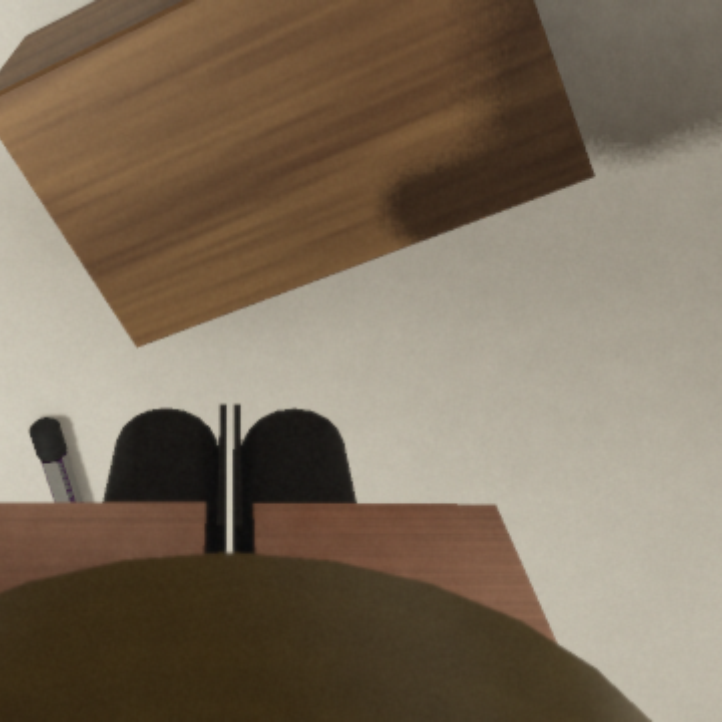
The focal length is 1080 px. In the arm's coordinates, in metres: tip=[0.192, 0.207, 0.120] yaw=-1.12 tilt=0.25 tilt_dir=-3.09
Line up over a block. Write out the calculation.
Block: at (275, 139)
Spot straight below the gripper: (263, 234)
Error right in the image ≈ 0.001 m
Error up in the image ≈ 0.018 m
Image right, in the arm's axes = (cos(yaw), sin(yaw)) = (cos(-1.12), sin(-1.12)) = (0.436, -0.900)
Image up, in the arm's axes = (-sin(yaw), cos(yaw)) = (0.900, 0.436)
Move = error right * image right + error up * image up = 0.001 * (0.436, -0.900) + 0.018 * (0.900, 0.436) = (0.017, 0.007) m
New position = tip + move = (0.192, 0.207) + (0.017, 0.007) = (0.209, 0.214) m
Distance to move = sqrt(0.017^2 + 0.007^2) = 0.018 m
Lined up before the move (within 0.02 m)? 0.018 < 0.02, so yes
